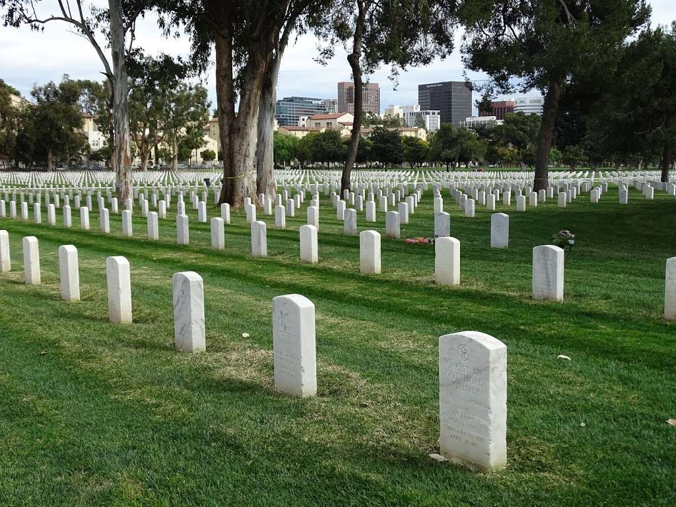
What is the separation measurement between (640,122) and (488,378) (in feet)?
113

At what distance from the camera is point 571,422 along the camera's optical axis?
196 inches

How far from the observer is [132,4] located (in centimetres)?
2873

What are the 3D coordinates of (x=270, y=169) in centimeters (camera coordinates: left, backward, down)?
(280, -2806, -348)

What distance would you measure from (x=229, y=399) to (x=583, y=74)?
81.5ft

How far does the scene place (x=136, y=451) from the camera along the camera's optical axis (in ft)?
15.3

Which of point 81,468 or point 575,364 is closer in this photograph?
point 81,468

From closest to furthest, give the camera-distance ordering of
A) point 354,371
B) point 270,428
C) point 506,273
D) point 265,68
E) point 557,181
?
point 270,428
point 354,371
point 506,273
point 265,68
point 557,181

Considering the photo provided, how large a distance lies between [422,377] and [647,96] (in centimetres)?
3098

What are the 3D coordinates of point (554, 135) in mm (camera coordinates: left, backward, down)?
(-20027, -62844, -10977)

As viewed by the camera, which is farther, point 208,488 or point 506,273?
point 506,273

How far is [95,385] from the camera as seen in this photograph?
19.9 feet

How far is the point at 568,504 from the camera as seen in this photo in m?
3.82

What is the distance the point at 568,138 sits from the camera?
70625 millimetres

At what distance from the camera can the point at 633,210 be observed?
924 inches

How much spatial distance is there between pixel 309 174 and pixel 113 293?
56.7m

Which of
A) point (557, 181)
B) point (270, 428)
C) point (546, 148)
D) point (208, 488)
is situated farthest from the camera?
point (557, 181)

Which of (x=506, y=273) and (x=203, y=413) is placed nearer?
(x=203, y=413)

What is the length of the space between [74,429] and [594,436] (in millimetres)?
3766

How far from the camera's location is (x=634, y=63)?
28.7 meters

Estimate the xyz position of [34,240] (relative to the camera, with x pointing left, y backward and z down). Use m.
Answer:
(4.85, -10.84, -0.21)

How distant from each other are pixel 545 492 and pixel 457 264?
662 centimetres

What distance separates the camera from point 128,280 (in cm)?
838
